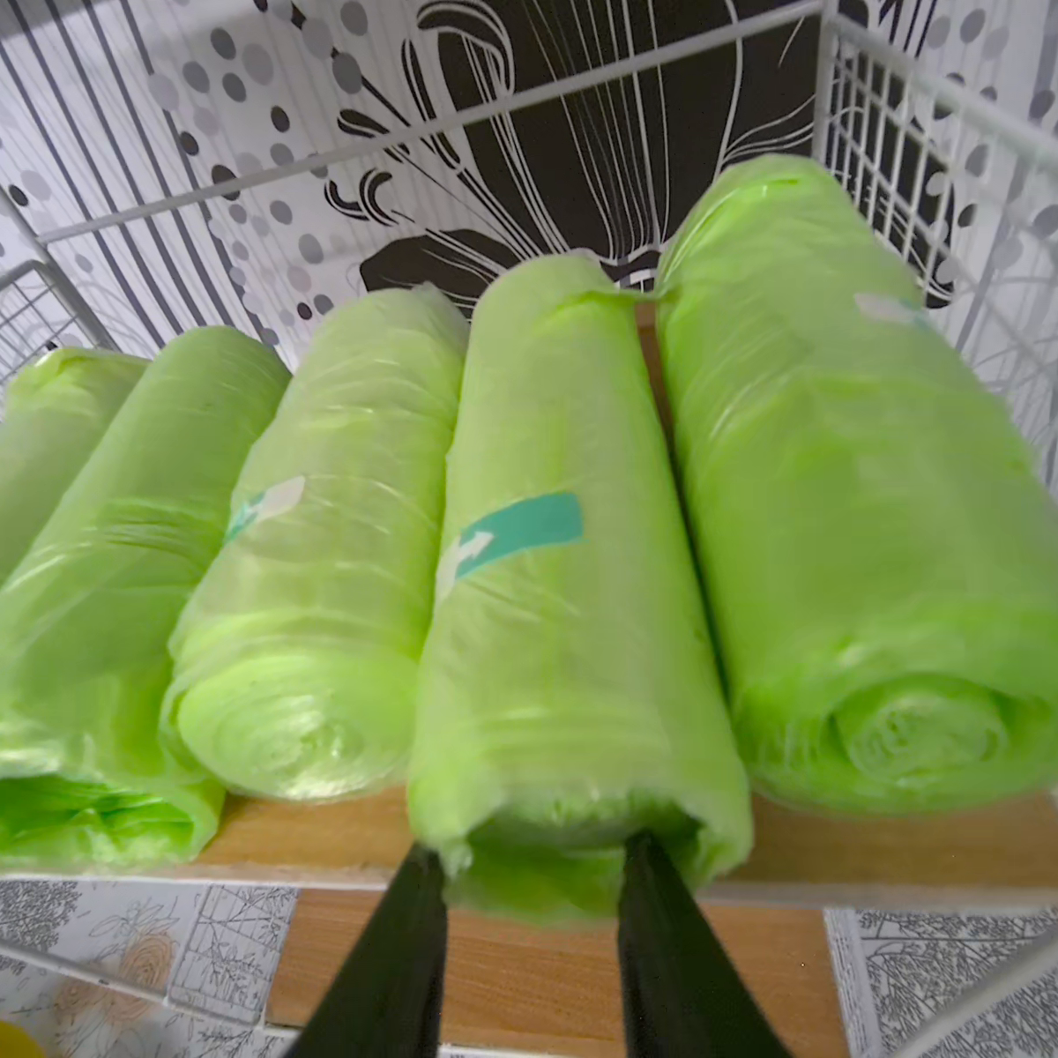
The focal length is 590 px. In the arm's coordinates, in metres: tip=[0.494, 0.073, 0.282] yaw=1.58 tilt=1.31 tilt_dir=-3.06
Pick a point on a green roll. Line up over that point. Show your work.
Green roll: at (555, 584)
Where the gripper would land: (536, 867)
Offset right in the image: about 0.012 m
Offset up in the image: about 0.021 m
Image right, in the arm's axes = (cos(yaw), sin(yaw)) = (cos(1.58), sin(1.58)) = (-0.009, 1.000)
Image up, in the arm's axes = (-sin(yaw), cos(yaw)) = (-1.000, -0.009)
Move = offset right * image right + offset up * image up = 0.012 * (-0.009, 1.000) + 0.021 * (-1.000, -0.009) = (-0.021, 0.012) m
New position = tip + move = (0.494, 0.073) + (-0.021, 0.012) = (0.473, 0.085) m
Length of the move = sqrt((-0.021)^2 + 0.012^2) = 0.024 m
Lined up before the move (within 0.02 m)? 0.024 >= 0.02, so no
